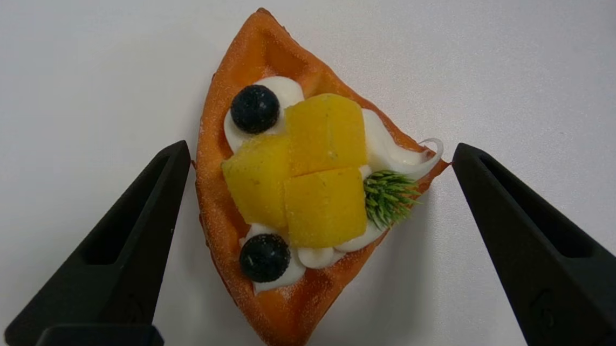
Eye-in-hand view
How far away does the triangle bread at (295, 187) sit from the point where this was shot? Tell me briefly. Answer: It's about 84 millimetres away.
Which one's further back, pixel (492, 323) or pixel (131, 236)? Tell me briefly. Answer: Pixel (492, 323), it's more distant.
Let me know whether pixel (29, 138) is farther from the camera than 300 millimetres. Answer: no
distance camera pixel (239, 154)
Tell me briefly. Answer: That's 89 millimetres.
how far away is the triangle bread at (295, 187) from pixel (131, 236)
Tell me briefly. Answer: ~39 millimetres
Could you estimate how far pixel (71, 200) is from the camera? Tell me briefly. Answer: 122 millimetres or so.
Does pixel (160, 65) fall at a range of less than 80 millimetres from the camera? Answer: no
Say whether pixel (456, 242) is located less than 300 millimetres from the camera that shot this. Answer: yes
